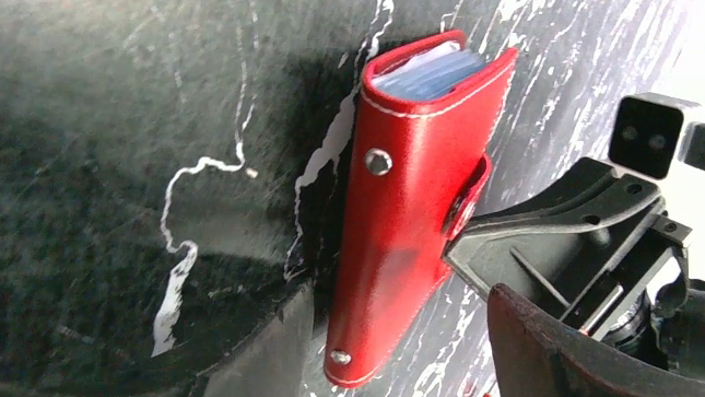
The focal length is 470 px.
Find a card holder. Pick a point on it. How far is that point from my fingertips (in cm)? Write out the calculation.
Where the fingertips would meet: at (396, 290), depth ≈ 14.9 cm
Card holder: at (421, 163), depth ≈ 12.0 cm
Ahead = object depth − fingertip depth = 12.0 − 14.9 = -2.9 cm
Right of the fingertips ≈ 0.7 cm
Down from the fingertips ≈ -3.6 cm
Straight-line distance = √(ahead² + right² + down²) = √((-2.9)² + 0.7² + (-3.6)²) = 4.7 cm
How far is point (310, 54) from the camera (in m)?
0.110
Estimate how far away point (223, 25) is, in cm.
8.8
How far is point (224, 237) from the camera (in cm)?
11.3
